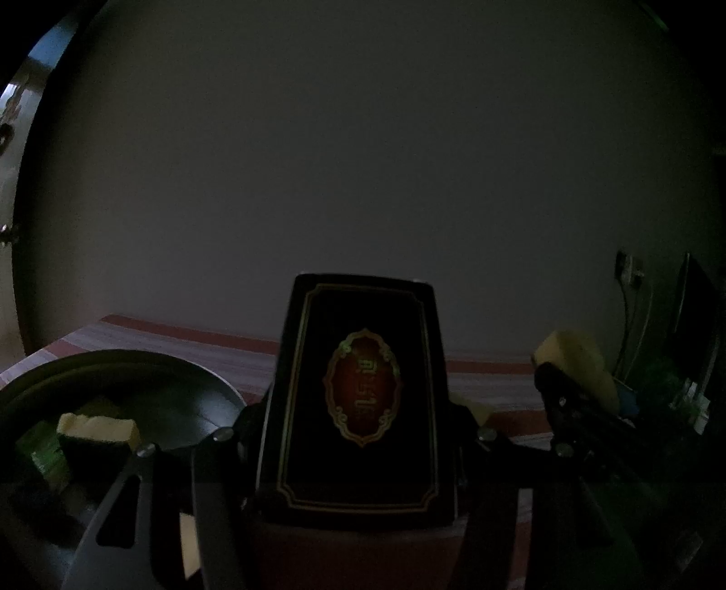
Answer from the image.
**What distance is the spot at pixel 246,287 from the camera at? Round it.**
approximately 19in

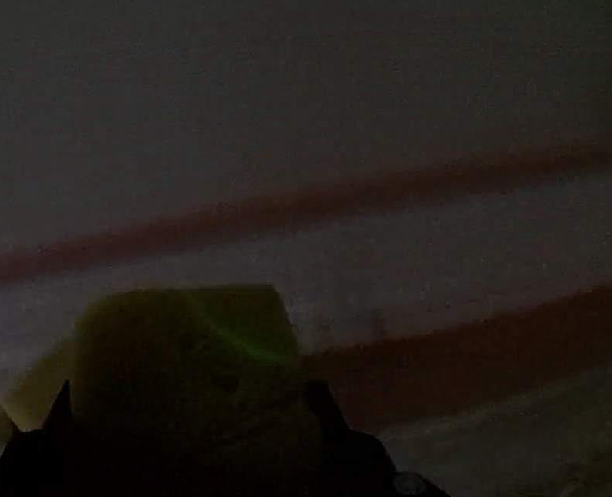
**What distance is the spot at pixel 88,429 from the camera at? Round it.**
approximately 3in

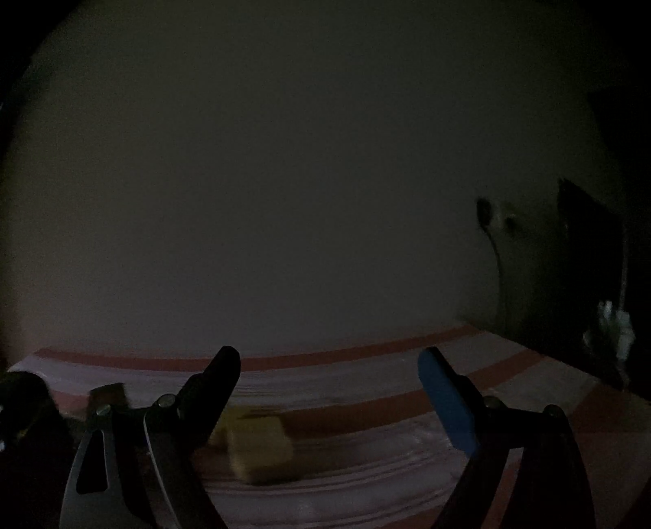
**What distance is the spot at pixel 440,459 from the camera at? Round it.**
approximately 8in

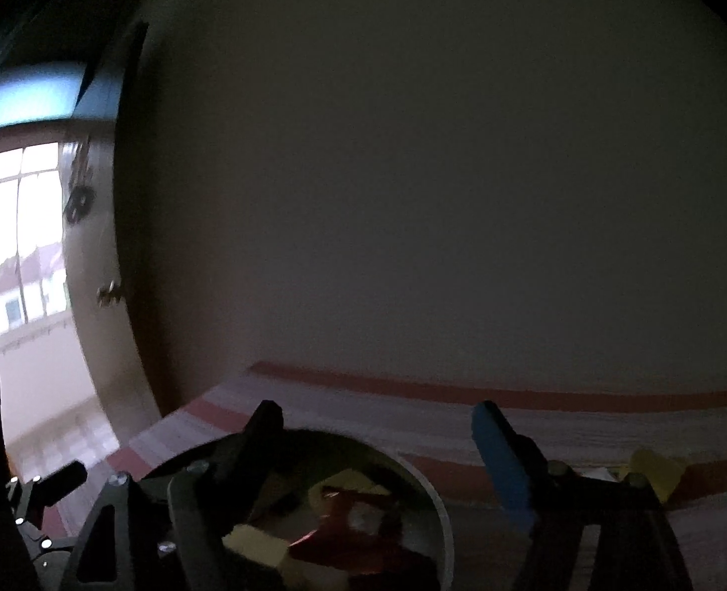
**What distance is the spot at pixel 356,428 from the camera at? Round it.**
approximately 15in

